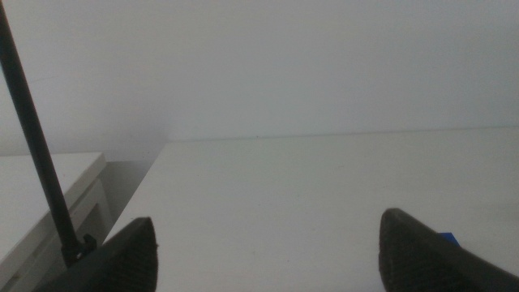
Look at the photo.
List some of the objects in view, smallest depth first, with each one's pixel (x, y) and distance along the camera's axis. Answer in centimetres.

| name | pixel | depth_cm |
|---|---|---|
| black pole | [18, 87] | 39.4 |
| white cabinet | [30, 244] | 45.9 |

